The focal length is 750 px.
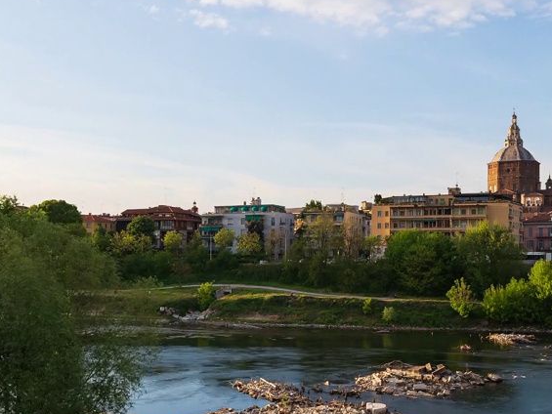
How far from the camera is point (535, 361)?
151 feet

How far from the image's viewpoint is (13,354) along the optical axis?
2004 centimetres

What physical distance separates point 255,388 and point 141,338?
11.3 meters

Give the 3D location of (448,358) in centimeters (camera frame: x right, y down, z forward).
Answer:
(1102, 973, 4812)

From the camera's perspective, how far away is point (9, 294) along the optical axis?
20.9 m

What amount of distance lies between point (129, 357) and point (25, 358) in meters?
3.73

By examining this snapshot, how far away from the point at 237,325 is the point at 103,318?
3780 centimetres

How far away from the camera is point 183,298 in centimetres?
7719

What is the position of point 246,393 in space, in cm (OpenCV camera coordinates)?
(-154, 965, 3874)

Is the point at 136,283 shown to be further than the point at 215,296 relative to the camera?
No

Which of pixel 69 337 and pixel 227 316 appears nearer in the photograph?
pixel 69 337

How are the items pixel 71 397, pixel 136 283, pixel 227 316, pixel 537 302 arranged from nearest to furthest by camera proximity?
1. pixel 71 397
2. pixel 136 283
3. pixel 537 302
4. pixel 227 316

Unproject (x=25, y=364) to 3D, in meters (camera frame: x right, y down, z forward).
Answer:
(-6.75, 4.26, 20.06)

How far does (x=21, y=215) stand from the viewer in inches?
1593

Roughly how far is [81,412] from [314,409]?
54.7ft

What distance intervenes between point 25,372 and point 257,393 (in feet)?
65.1

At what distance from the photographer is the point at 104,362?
849 inches

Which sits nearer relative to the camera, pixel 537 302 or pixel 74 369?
pixel 74 369

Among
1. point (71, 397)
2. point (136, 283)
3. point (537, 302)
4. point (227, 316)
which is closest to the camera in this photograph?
point (71, 397)

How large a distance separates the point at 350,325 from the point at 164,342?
1902 cm

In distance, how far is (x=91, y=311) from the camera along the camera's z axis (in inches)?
1371

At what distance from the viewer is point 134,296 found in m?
31.7

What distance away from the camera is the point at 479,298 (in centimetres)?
7138
